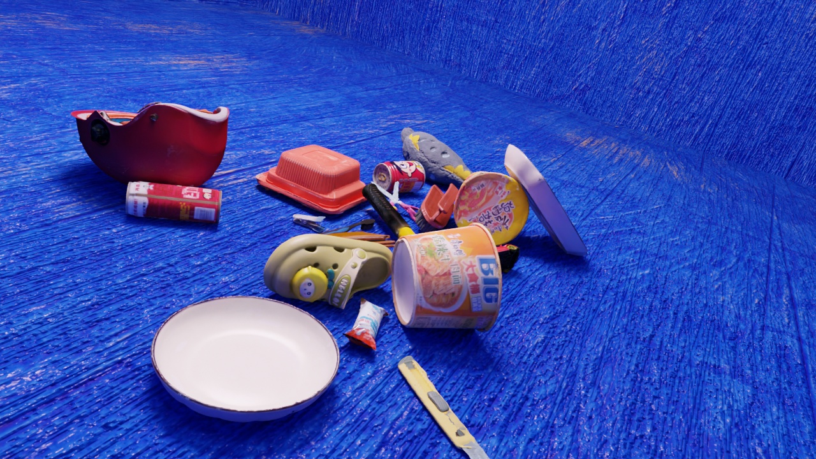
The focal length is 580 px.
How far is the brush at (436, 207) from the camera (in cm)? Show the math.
Opposite edges: (451, 183), (426, 231)
Actual size parallel to the image plane ≈ 10.2 cm
Size in the image = √((451 − 426)² + (231 − 183)²) = 54 px
Depth = focal length × actual size / size in the image = 580 × 10.2 / 54 = 109.6 cm
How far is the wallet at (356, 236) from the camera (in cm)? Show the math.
Opposite edges: (328, 234), (393, 246)
Actual size parallel to the image plane ≈ 10.2 cm
Size in the image = √((393 − 328)² + (246 − 234)²) = 66 px
Depth = focal length × actual size / size in the image = 580 × 10.2 / 66 = 89.6 cm
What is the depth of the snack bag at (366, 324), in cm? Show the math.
Opposite edges: (377, 305), (358, 344)
Actual size parallel to the image plane ≈ 5.6 cm
Size in the image = √((377 − 358)² + (344 − 305)²) = 43 px
Depth = focal length × actual size / size in the image = 580 × 5.6 / 43 = 75.5 cm
